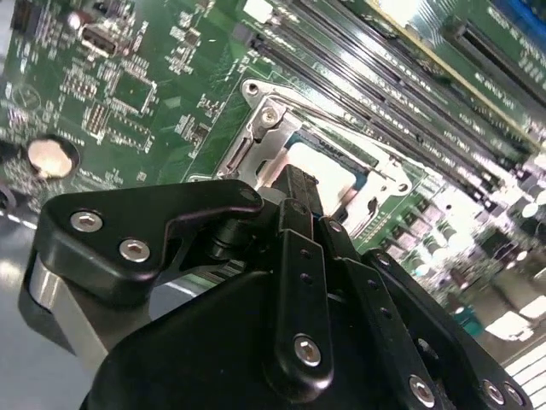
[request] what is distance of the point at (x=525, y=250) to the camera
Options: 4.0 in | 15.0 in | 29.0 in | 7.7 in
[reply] 7.7 in
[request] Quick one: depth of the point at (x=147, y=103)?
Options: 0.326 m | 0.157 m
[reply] 0.157 m
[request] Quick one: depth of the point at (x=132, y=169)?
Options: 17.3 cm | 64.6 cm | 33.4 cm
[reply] 17.3 cm
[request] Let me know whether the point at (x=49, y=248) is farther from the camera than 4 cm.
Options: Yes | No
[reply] Yes
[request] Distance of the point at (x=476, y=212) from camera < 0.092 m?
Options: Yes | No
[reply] No
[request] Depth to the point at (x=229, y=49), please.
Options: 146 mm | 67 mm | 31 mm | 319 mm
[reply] 146 mm
